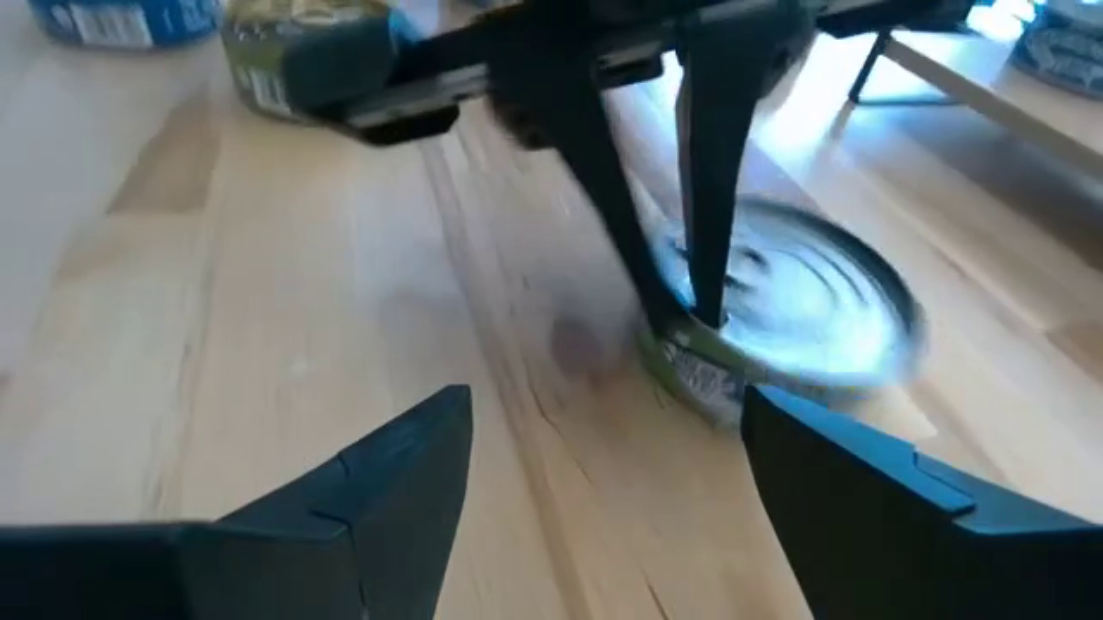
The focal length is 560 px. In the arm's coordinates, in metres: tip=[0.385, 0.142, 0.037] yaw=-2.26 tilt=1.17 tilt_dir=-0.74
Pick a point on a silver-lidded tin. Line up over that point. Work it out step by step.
Silver-lidded tin: at (785, 310)
Going straight down, the gripper lands at: (580, 521)
Error right in the image ≈ 0.062 m
Error up in the image ≈ 0.061 m
Image right, in the arm's axes = (cos(yaw), sin(yaw)) = (cos(-2.26), sin(-2.26)) = (-0.636, -0.772)
Image up, in the arm's axes = (-sin(yaw), cos(yaw)) = (0.772, -0.636)
Move = error right · image right + error up · image up = 0.062 · (-0.636, -0.772) + 0.061 · (0.772, -0.636) = (0.008, -0.087) m
New position = tip + move = (0.385, 0.142) + (0.008, -0.087) = (0.393, 0.055) m
Length of the move = √(0.008² + (-0.087)²) = 0.087 m
Lined up before the move (within 0.02 m)? 0.087 ≥ 0.02, so no
